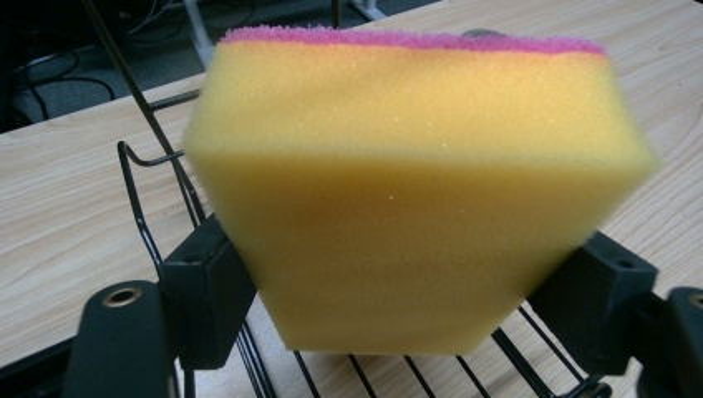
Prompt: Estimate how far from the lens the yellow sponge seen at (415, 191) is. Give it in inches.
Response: I'd say 2 inches.

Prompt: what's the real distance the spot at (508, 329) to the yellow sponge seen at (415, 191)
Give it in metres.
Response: About 0.16 metres apart.

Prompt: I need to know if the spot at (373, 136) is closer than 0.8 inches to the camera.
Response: No.

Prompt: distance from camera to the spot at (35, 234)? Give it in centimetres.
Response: Looks like 20 centimetres.

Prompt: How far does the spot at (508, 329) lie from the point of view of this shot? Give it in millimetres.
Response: 175 millimetres from the camera.

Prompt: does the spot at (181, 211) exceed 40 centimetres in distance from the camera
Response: No.

